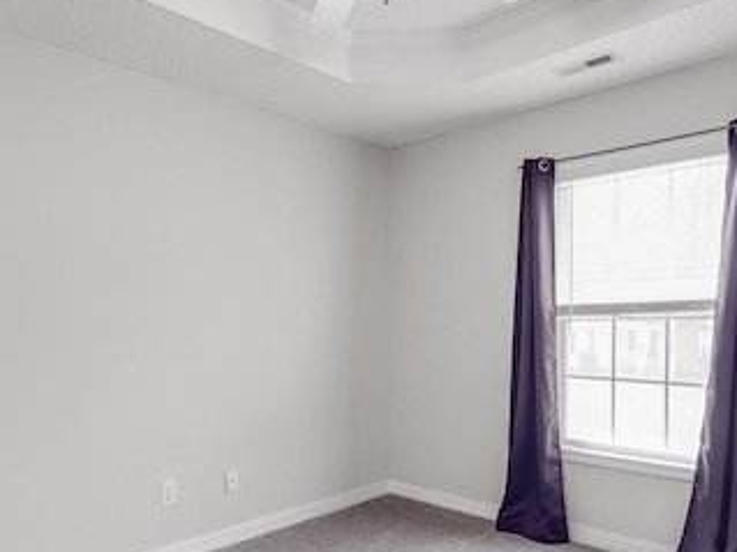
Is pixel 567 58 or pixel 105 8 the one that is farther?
pixel 567 58

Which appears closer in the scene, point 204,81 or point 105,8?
point 105,8

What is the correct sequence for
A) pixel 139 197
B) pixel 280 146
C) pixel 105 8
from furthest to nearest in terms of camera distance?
pixel 280 146, pixel 139 197, pixel 105 8

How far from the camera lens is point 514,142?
386cm

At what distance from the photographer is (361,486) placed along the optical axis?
4.15 metres

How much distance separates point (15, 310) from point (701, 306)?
10.5ft

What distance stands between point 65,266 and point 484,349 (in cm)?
245

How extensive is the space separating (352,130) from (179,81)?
1219 mm

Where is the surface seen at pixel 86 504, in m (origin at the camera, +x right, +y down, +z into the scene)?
(-1.32, 1.07, 2.70)

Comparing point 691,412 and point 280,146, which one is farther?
point 280,146

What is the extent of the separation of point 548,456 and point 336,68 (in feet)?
7.83

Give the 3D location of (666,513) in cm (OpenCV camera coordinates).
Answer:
(150, 122, 312)

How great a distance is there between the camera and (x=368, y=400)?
13.9 feet

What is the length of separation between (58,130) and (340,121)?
1.67 meters

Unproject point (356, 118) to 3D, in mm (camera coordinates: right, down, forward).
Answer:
(-85, -924, 3823)

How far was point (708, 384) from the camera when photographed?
2.98 metres

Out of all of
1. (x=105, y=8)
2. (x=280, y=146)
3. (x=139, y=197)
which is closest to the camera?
(x=105, y=8)

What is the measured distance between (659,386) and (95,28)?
3181mm

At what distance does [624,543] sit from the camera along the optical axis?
10.6ft

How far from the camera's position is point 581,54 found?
3020 millimetres

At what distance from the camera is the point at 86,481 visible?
8.90 ft

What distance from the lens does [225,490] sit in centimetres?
329

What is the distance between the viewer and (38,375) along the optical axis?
2595mm
